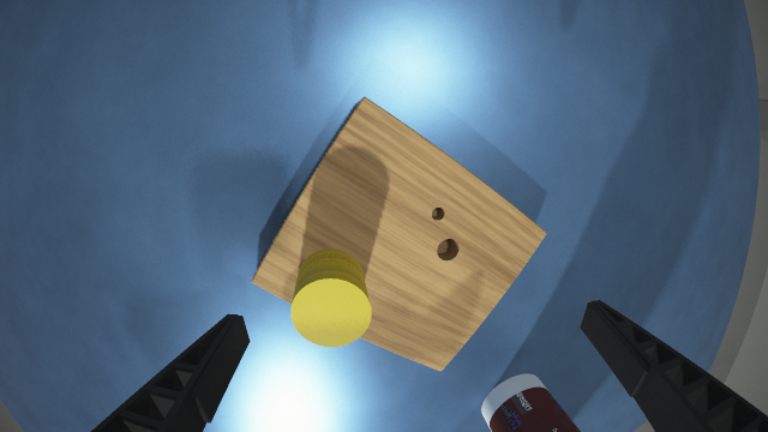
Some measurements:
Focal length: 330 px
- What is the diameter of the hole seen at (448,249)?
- 0.4 inches
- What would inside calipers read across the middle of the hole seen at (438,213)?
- 0.2 inches
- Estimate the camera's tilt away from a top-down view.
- 17 degrees
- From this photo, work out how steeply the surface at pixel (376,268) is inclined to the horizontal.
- 0 degrees
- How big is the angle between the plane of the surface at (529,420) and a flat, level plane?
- 90 degrees
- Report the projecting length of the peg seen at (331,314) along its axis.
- 1.1 inches
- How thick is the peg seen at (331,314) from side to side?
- 1.1 inches
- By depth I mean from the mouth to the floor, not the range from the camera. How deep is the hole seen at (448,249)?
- 0.4 inches
